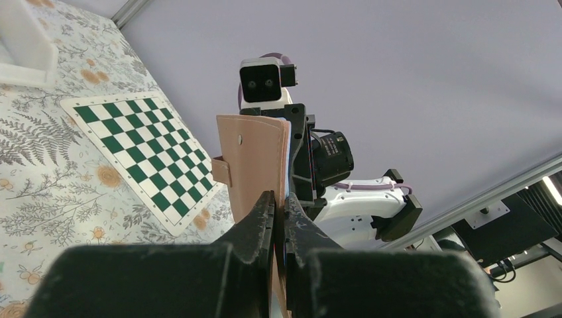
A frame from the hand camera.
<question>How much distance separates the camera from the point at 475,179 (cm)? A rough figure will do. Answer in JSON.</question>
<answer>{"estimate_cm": 78}</answer>
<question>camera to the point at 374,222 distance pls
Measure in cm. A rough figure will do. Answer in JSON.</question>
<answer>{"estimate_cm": 55}</answer>
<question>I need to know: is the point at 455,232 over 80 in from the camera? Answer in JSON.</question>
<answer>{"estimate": false}</answer>
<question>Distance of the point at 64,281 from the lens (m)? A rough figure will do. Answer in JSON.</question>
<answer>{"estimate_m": 0.03}</answer>
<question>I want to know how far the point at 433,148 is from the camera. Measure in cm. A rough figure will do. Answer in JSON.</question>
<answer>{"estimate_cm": 78}</answer>
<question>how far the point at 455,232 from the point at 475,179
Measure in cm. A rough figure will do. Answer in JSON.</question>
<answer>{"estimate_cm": 22}</answer>
